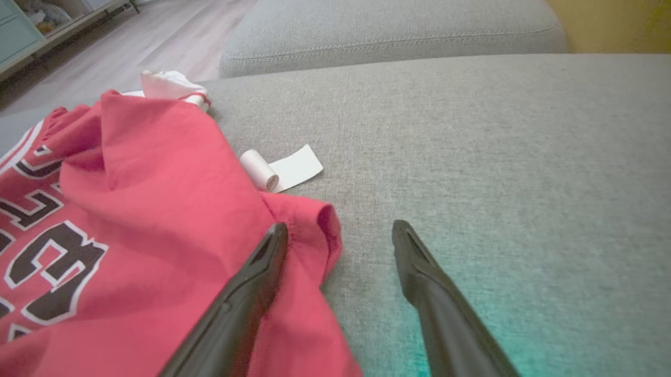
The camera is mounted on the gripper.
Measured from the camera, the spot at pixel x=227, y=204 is 10 cm away.
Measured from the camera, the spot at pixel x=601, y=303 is 9 cm away.
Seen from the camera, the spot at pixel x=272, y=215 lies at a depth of 11 cm.
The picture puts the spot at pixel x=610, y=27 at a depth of 31 cm.
